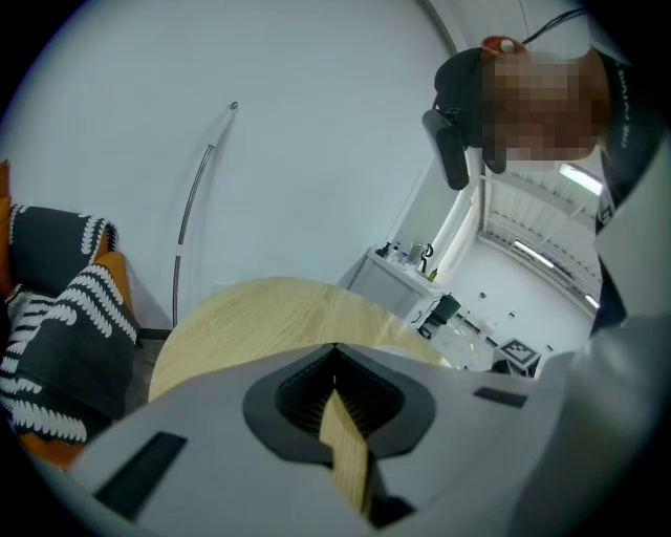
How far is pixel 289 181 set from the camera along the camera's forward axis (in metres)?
0.642

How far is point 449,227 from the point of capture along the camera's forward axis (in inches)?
84.24

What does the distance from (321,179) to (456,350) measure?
346.0cm

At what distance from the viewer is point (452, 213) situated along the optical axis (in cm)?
199.6

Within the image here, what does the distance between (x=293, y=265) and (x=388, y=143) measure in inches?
37.97

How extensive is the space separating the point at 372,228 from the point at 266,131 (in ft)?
2.818

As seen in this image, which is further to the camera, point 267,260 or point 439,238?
point 439,238

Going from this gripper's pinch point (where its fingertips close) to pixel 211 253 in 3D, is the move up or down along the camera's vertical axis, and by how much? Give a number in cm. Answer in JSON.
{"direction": "up", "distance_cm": 11.9}

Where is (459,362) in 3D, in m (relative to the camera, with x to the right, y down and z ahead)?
(2.119, 1.596, 2.049)

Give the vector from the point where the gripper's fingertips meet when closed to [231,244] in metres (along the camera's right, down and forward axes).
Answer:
(-0.460, -0.157, 0.506)

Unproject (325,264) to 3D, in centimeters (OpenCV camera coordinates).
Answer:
(-6.1, -2.4, 100.6)

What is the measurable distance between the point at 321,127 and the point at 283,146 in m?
0.206

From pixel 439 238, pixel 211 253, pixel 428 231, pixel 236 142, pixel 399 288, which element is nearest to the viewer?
pixel 236 142

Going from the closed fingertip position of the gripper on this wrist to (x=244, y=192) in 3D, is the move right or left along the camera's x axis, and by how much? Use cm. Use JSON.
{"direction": "left", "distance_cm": 37.2}

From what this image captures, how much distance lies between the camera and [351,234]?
1.015 meters

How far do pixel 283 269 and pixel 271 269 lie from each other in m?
0.071

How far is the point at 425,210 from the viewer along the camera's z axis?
1.479m

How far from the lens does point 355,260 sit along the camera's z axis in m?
1.163

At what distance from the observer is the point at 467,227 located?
2.579 m

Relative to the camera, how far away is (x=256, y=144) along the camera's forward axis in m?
0.485

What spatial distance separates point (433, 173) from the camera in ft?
4.146

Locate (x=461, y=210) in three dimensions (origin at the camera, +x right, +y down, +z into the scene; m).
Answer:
(2.084, -0.962, 2.114)

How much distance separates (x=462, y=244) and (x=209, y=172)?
13.481 feet

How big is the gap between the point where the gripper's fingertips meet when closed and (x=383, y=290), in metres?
1.111

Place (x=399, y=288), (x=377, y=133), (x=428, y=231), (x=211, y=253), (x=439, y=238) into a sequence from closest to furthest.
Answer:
(x=211, y=253) → (x=377, y=133) → (x=399, y=288) → (x=428, y=231) → (x=439, y=238)

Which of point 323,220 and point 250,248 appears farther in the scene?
point 323,220

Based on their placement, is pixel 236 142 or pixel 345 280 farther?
pixel 345 280
